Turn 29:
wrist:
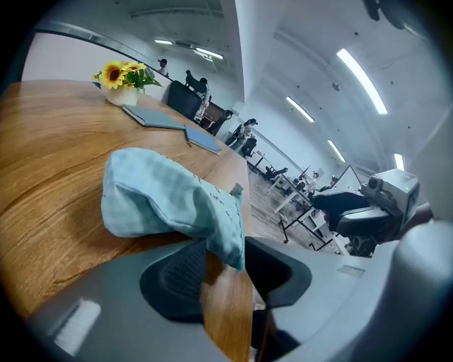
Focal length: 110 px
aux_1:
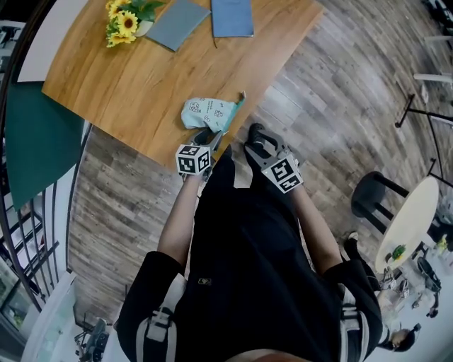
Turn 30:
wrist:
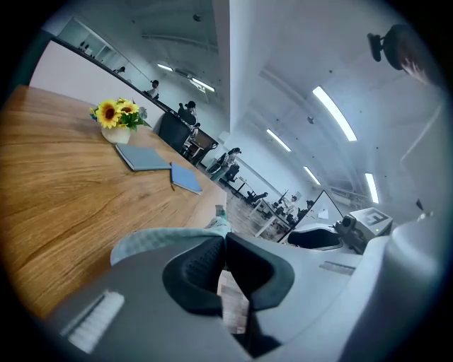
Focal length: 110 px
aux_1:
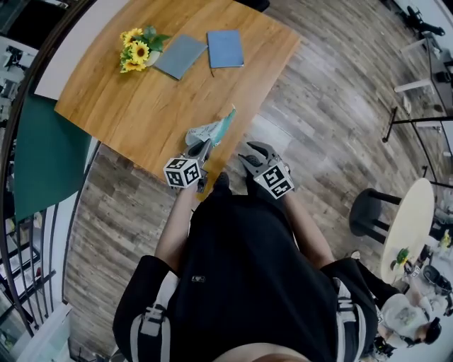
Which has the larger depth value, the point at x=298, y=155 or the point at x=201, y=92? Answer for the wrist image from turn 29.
point at x=298, y=155
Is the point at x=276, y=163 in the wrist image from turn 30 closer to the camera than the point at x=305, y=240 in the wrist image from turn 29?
No
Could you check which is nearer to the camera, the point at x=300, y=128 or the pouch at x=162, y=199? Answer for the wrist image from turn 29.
pouch at x=162, y=199
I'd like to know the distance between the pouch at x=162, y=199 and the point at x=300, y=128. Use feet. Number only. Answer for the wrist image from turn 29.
17.8
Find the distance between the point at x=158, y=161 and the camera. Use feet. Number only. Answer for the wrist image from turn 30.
1.4
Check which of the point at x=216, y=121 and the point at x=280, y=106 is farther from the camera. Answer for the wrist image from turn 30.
point at x=216, y=121
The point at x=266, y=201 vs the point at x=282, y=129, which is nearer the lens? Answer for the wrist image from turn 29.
point at x=266, y=201
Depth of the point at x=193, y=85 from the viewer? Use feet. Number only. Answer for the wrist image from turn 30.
12.7
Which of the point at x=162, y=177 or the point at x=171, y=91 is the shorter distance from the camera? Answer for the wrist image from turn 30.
point at x=162, y=177
